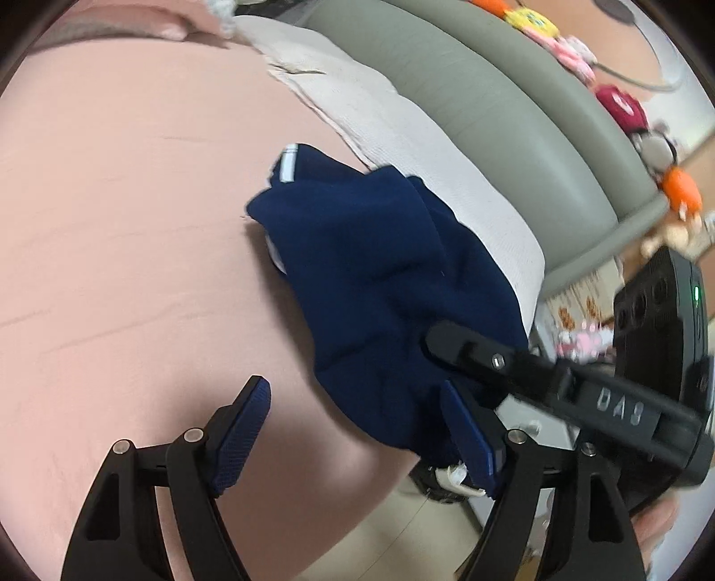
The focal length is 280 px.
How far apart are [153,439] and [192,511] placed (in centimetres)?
9.5

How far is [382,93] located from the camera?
0.588 metres

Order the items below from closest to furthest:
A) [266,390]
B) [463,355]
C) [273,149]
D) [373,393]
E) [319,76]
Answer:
1. [266,390]
2. [463,355]
3. [373,393]
4. [273,149]
5. [319,76]

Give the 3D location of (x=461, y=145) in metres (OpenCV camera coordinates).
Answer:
(0.322, -0.472, 0.668)

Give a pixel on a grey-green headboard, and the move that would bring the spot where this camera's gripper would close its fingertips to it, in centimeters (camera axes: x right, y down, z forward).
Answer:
(491,107), offset (41.0, -61.5, 44.2)

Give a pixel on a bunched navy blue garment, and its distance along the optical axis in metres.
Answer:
[379, 277], 0.170 metres

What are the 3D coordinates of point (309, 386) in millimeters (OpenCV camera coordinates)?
(-30, 57, 178)

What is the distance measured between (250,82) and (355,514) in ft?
2.059

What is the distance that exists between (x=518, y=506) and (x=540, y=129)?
876 millimetres

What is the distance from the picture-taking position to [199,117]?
0.233 metres

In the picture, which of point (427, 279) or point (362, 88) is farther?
point (362, 88)

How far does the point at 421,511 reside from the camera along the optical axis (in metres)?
0.672

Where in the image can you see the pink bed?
(111,250)

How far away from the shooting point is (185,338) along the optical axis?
0.141m

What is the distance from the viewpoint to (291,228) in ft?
0.573

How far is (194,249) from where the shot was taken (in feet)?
0.556

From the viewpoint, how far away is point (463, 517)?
29.20 inches

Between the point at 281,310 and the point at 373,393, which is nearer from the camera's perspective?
the point at 373,393

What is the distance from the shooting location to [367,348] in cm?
15.9

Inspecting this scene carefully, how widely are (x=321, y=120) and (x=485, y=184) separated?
42.4cm
